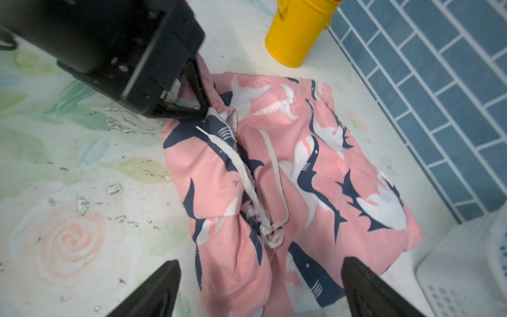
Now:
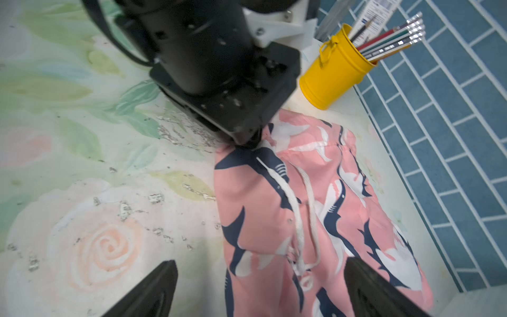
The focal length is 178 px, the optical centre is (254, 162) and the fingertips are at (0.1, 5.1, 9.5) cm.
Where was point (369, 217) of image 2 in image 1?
[349, 168]
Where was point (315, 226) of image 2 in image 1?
[280, 185]
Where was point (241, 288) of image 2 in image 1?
[204, 255]
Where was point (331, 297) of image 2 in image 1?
[305, 249]
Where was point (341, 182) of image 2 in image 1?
[313, 138]
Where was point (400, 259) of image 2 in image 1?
[383, 202]
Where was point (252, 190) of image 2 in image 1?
[199, 161]
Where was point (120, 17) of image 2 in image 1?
out of view
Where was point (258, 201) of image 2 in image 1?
[203, 169]
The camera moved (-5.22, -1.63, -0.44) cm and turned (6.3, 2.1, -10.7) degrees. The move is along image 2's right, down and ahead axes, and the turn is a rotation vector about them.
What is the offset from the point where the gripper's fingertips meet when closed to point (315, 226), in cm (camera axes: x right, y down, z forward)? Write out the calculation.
Match in image 1: (280, 185)
Lens distortion: small
Corrected for the turn = (280, 185) rotated by (-6.3, -2.1, 10.7) degrees = (267, 209)
Shift in x = 267 - 315 = -48 px
Pixels from centre = 267 - 254 = 13 px
Depth = (focal length * move right - pixels from centre * move ahead) / shift = (178 * (-5.22) - 13 * (-0.44)) / (-48) = (-929.16 - (-5.72)) / (-48) = -923.44 / (-48) = 19.2 cm
Right of the camera: about 6.6 cm
Down from the camera: about 6.4 cm
Offset = (right, down, depth) - fingertips = (6.6, 6.4, 19.2) - (0.1, 5.1, 9.5) = (6.5, 1.3, 9.7) cm
Would closing now pinch that exact spot? no
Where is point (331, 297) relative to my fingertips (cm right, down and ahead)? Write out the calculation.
Match in image 1: (305, 249)
Lens distortion: small
Corrected for the turn = (305, 249) rotated by (-6.3, -2.1, 10.7) degrees = (281, 282)
Shift in x = 281 - 331 = -50 px
Pixels from centre = 281 - 254 = 27 px
Depth = (focal length * move right - pixels from centre * move ahead) / shift = (178 * (-5.22) - 27 * (-0.44)) / (-50) = (-929.16 - (-11.88)) / (-50) = -917.28 / (-50) = 18.3 cm
Right of the camera: about 7.9 cm
Down from the camera: about 12.9 cm
Offset = (right, down, depth) - fingertips = (7.9, 12.9, 18.3) - (0.1, 5.1, 9.5) = (7.8, 7.8, 8.8) cm
Would closing now pinch that exact spot? no
